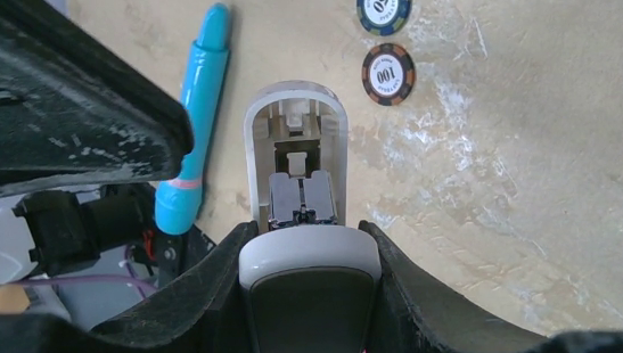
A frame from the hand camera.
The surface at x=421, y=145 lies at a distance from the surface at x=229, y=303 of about 24 cm.
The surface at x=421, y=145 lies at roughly 31 cm from the camera.
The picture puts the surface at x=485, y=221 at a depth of 30 cm.
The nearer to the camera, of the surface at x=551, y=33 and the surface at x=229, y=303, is the surface at x=229, y=303.
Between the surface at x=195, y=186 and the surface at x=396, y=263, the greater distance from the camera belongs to the surface at x=195, y=186.
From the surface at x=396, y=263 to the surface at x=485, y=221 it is 21 cm.
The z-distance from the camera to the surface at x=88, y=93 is 10 cm.
